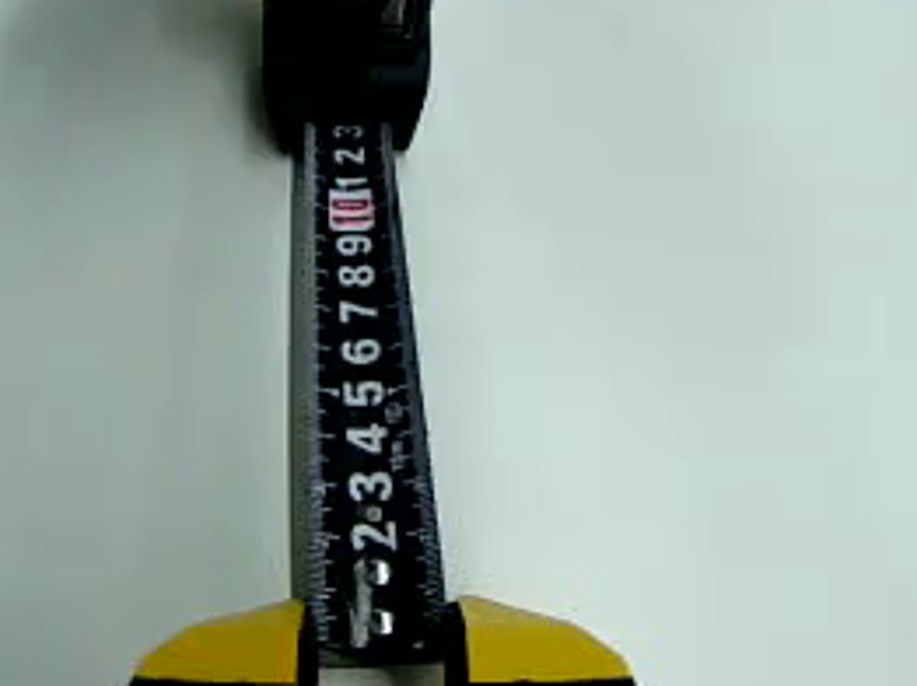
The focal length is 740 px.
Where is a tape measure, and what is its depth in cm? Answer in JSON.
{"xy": [369, 540], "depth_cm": 12.7}
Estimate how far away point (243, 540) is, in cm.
13.7
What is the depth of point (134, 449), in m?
0.15
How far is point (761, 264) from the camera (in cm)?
19.0
